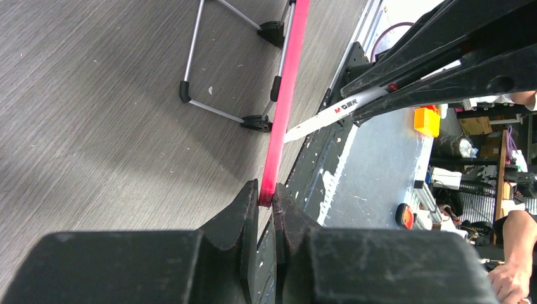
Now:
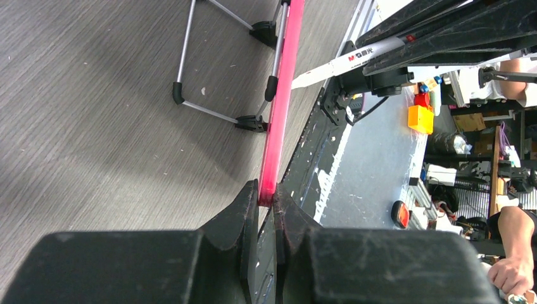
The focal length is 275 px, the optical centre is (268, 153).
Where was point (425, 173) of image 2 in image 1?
[430, 176]
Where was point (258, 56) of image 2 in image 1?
[265, 56]
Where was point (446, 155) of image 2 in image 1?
[452, 158]
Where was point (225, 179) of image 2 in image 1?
[230, 178]
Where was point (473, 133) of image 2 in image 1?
[480, 136]
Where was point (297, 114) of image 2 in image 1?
[303, 114]
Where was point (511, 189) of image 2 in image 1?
[518, 194]
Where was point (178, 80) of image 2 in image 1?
[185, 79]
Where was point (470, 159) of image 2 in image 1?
[476, 163]
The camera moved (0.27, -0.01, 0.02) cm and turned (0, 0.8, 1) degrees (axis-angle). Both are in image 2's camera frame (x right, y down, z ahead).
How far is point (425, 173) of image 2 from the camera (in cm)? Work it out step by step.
Same point in image 1: (430, 176)
Lens distortion: small
Without the rotation = (430, 176) rotated by (0, -0.8, -1) degrees = (425, 173)
Shift in x = 425 − 425 = 0 px, too small to triangulate
Depth by eye ≈ 358.3 cm
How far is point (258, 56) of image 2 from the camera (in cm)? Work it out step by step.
Same point in image 1: (265, 56)
Lens distortion: small
Without the rotation = (265, 56) rotated by (0, -0.8, -1) degrees = (259, 56)
Shift in x = 259 − 258 = 1 px, too small to triangulate
Depth by eye ≈ 42.6 cm
